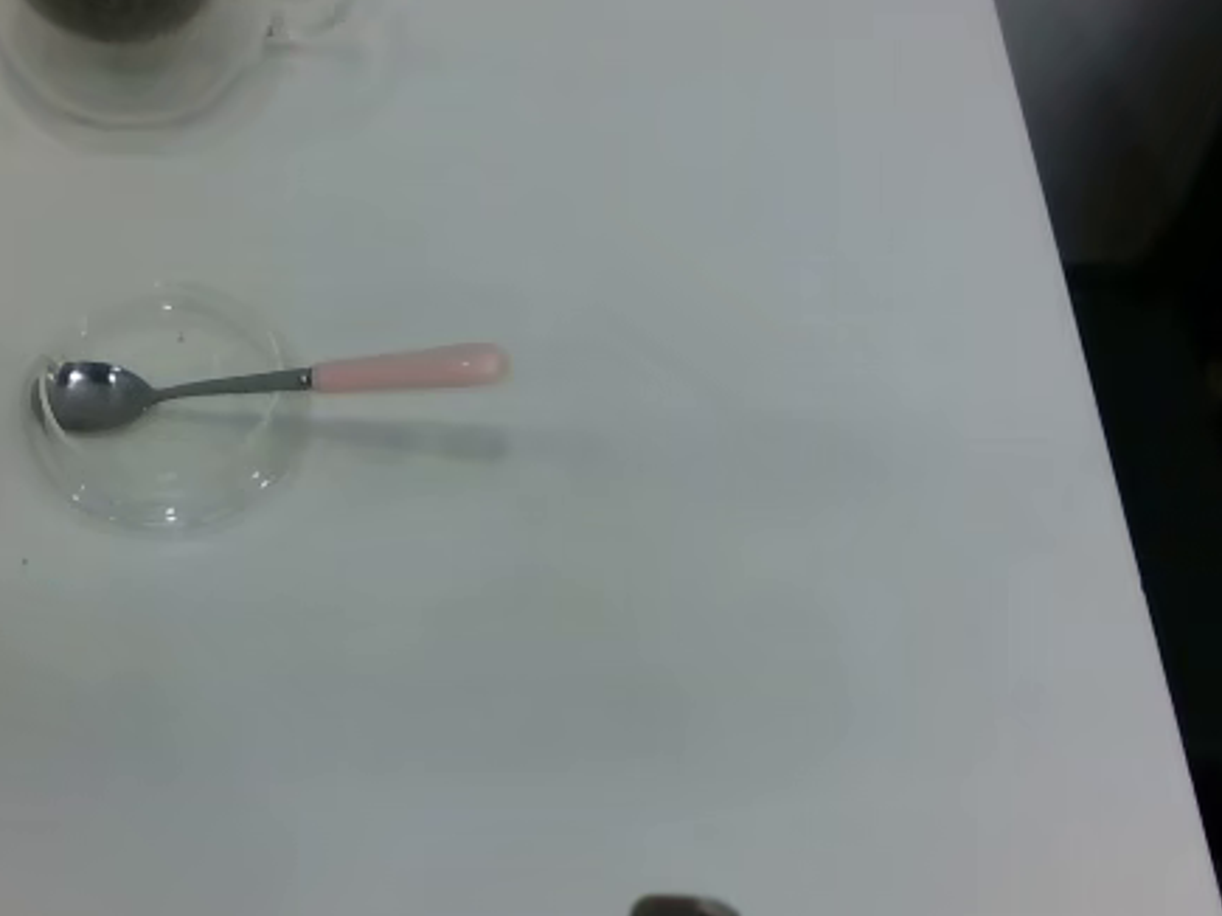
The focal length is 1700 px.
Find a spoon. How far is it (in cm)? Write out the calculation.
Location: (91, 394)
Edge pixels: (40, 398), (503, 377)
Size in pixels = sqrt((503 - 40)**2 + (398 - 377)**2) = 463 px
Actual size ~ 14.3 cm
Depth = focal length * actual size / size in pixels = 1700 * 14.3 / 463 = 52.5 cm
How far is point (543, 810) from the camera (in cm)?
47.6
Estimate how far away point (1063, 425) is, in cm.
54.3
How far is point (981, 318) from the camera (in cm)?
56.1
